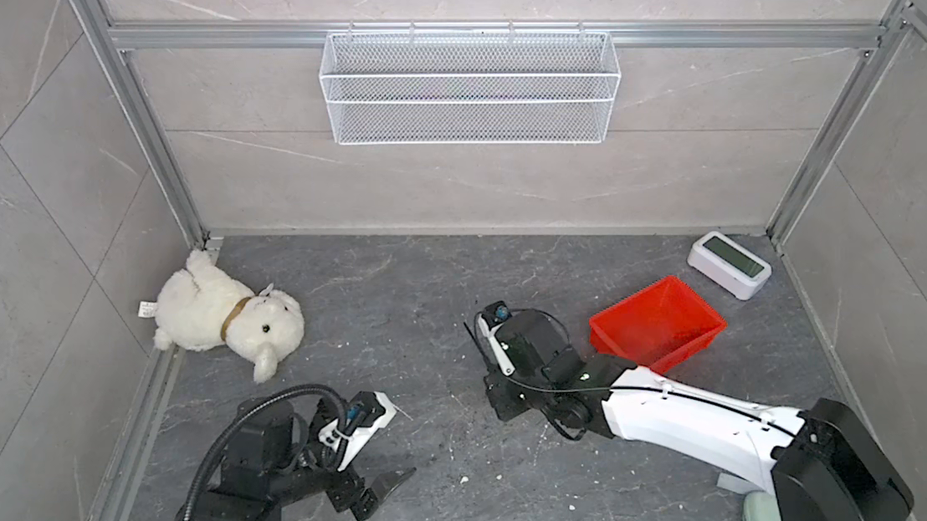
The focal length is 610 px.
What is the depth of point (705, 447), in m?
0.55
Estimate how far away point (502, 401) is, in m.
0.80
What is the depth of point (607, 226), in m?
1.27
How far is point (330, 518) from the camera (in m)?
0.87
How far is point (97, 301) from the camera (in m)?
0.94
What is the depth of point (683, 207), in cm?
124.1
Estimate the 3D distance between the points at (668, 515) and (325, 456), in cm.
51.0
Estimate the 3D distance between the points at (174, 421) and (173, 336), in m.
0.14
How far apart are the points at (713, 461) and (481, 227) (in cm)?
79.7
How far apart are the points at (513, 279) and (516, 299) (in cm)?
4.9
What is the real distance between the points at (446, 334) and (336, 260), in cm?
27.8
